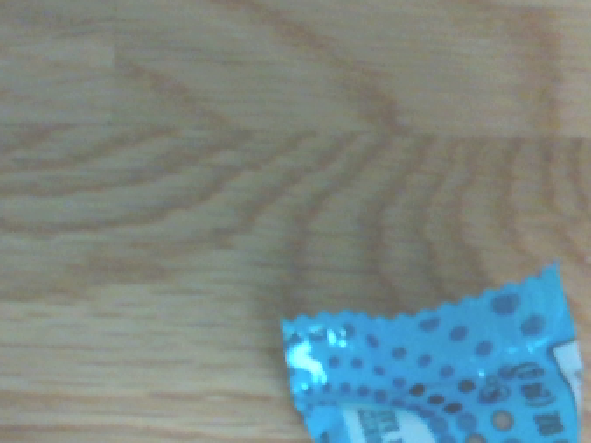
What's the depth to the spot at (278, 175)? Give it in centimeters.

21.4

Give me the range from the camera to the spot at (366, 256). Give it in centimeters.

21.4

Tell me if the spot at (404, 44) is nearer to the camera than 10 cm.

no

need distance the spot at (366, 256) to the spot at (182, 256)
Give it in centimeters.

3.7

